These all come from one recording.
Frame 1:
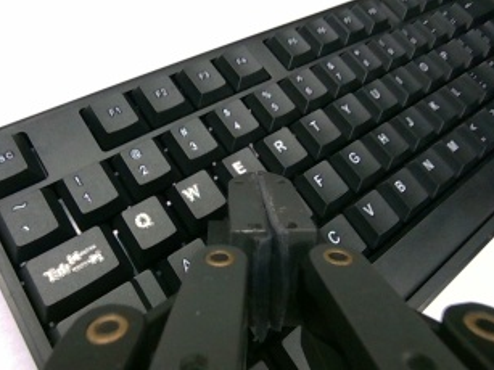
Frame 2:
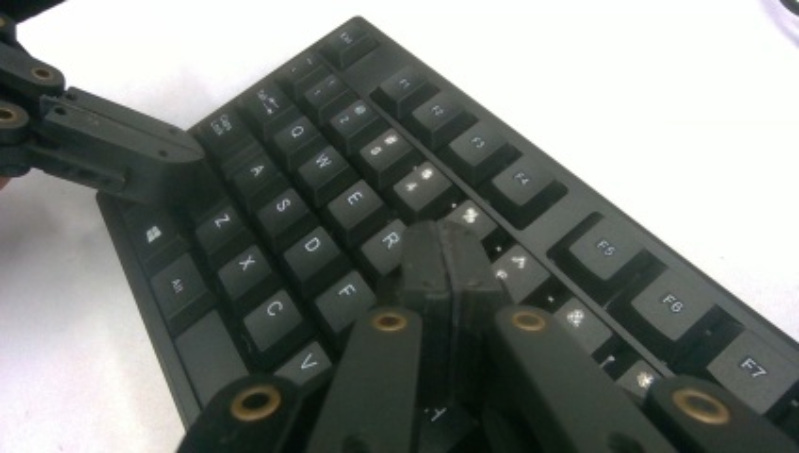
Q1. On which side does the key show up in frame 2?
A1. Left.

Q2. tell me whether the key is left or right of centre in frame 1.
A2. Left.

